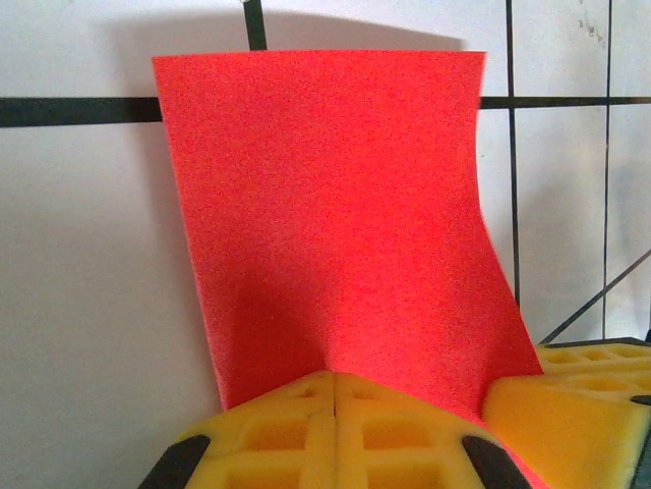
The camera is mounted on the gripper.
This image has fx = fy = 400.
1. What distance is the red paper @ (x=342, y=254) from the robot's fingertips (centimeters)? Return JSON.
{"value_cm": 3.3}
